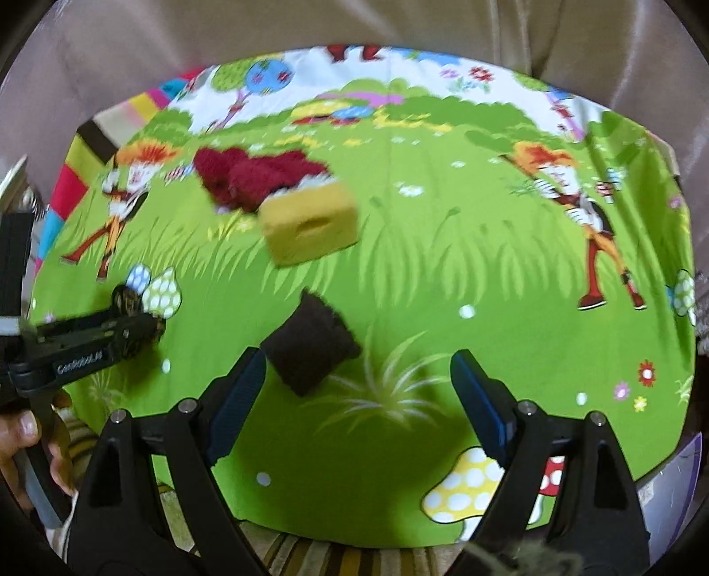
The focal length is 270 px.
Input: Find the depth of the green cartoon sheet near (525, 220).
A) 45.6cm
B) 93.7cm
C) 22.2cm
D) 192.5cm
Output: C) 22.2cm
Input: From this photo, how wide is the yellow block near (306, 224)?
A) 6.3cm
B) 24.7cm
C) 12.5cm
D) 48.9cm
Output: A) 6.3cm
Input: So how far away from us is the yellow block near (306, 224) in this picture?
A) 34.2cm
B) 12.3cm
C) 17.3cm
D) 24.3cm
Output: C) 17.3cm
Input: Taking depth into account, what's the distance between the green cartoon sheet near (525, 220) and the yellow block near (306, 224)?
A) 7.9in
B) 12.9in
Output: A) 7.9in
